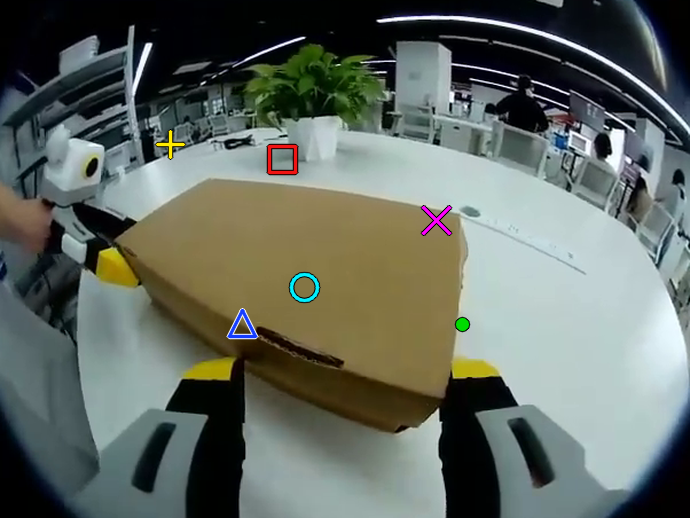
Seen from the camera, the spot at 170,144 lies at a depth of 3.695 m.
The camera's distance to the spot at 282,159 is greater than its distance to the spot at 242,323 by 0.570 m.
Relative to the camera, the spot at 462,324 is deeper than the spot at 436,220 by 0.041 m.
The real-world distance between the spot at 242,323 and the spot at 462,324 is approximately 0.193 m.
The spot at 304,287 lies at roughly 0.114 m from the camera.
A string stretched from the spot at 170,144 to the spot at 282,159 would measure 5.092 m.
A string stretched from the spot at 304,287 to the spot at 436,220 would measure 0.106 m.
